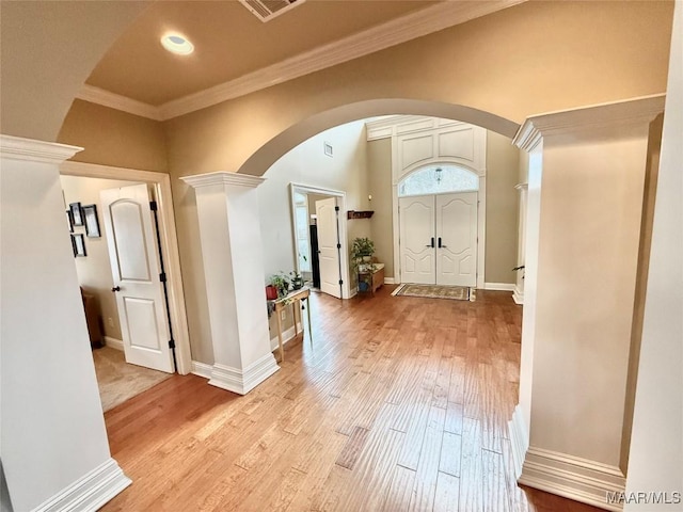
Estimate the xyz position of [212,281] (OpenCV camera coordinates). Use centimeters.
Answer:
(-121, 24, 254)

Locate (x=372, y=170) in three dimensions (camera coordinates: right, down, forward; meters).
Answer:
(0.75, -2.04, 6.39)

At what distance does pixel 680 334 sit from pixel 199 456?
2.41m

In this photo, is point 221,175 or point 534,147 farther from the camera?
point 221,175

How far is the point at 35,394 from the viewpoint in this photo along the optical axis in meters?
1.31

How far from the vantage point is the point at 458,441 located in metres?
1.85

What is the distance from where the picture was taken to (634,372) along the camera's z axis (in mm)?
1313

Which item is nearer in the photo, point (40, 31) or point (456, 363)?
point (40, 31)

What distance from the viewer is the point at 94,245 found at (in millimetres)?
3375

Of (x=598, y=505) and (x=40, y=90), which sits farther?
(x=598, y=505)

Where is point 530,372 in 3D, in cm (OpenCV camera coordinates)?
(108, 66, 153)

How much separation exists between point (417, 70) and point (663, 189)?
4.73 feet

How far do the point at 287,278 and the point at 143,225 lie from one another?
1667mm

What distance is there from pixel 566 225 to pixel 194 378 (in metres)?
3.33

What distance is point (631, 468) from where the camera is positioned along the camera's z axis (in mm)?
707

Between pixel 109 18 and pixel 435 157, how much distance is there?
18.4 ft

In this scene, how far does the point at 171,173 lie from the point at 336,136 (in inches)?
128

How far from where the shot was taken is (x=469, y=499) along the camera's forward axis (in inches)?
57.7

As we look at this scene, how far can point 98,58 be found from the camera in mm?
1210

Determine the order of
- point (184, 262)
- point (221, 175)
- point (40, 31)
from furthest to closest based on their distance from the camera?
point (184, 262), point (221, 175), point (40, 31)

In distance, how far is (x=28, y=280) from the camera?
1.29 meters

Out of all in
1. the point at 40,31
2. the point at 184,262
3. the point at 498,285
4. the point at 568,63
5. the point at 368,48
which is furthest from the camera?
the point at 498,285

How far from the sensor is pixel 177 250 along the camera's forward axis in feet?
8.87
